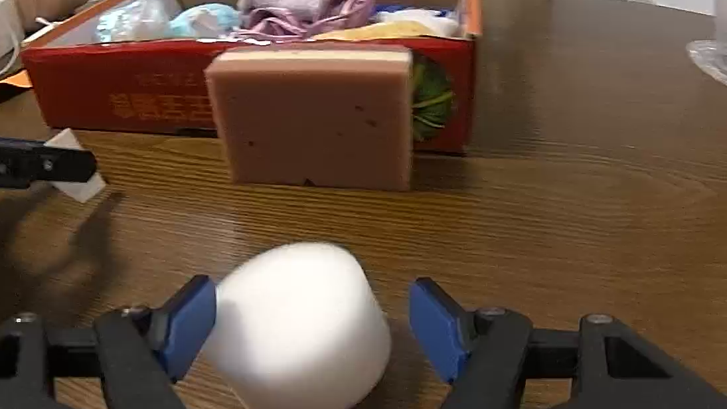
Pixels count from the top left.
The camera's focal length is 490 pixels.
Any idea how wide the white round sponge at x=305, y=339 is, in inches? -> 2 in
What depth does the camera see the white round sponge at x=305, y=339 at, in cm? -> 12 cm
